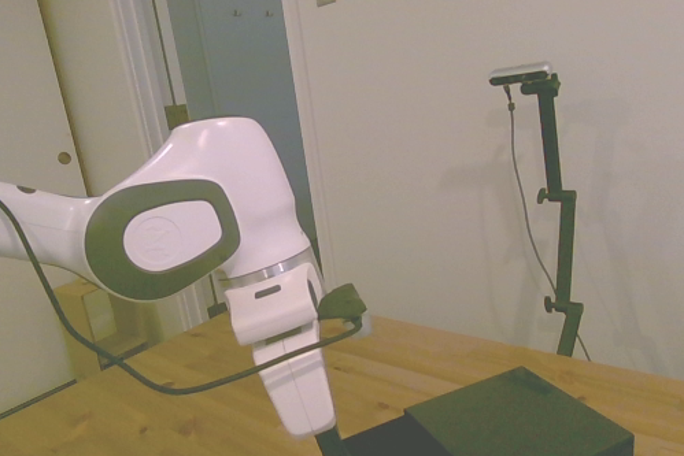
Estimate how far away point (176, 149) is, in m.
0.419
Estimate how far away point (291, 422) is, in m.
0.393
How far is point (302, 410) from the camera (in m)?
0.393
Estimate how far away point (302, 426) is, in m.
0.394
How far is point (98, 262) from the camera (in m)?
0.377
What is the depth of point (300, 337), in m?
0.400
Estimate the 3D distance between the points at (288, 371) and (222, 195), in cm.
14.2
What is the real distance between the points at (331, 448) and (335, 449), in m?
0.004
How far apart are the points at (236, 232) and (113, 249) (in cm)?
8.9
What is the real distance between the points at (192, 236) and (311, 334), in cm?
11.4
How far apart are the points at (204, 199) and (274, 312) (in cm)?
9.9
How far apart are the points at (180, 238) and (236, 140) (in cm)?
9.4
